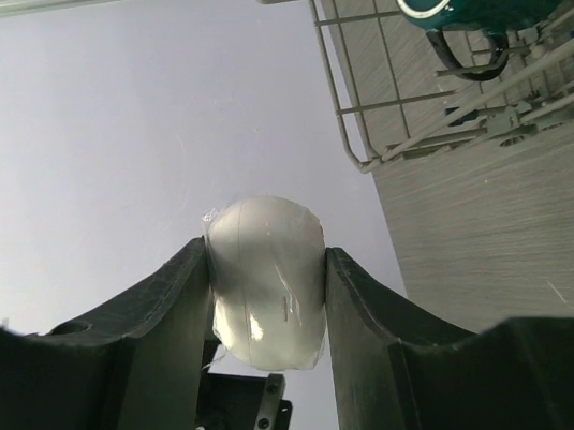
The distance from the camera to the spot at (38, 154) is 26.7 inches.
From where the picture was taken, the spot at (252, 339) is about 5.6 inches away.
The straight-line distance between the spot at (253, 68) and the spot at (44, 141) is 15.1 inches.
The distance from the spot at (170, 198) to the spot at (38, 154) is 8.9 inches.
